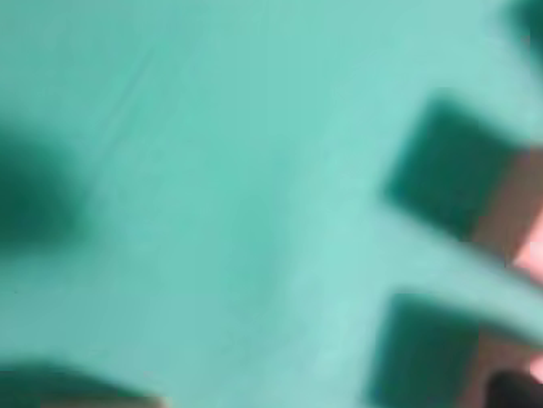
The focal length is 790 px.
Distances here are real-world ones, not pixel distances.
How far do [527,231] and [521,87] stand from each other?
0.135 feet

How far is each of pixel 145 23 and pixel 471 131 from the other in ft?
0.273

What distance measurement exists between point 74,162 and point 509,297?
113mm

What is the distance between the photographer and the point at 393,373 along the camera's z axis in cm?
20.0

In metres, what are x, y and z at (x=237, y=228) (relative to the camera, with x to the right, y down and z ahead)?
(-0.008, 0.006, 0.189)

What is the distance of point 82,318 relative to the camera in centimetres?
18.4

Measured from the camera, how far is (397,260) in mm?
197

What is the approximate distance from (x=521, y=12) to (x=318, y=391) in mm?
105

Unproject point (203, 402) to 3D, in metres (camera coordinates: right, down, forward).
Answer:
(-0.016, 0.048, 0.191)

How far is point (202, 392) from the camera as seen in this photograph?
0.626 ft

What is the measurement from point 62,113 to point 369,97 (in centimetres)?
7.3

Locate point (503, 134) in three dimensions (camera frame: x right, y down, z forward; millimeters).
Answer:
(57, -17, 199)

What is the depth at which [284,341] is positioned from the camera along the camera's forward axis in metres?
0.194

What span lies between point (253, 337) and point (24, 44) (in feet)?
0.286

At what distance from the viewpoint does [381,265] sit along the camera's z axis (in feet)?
0.645

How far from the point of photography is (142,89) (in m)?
0.181

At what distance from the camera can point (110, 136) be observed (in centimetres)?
18.0

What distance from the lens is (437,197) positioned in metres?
0.197
